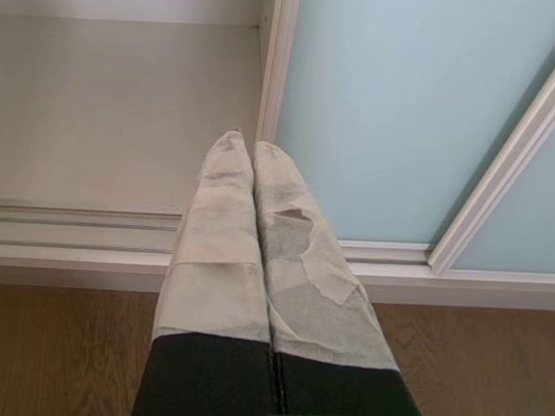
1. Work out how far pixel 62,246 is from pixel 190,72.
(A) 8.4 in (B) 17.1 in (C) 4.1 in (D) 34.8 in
B
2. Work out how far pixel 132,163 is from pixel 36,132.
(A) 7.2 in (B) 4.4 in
A
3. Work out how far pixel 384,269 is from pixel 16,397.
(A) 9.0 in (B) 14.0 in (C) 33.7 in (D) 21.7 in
D
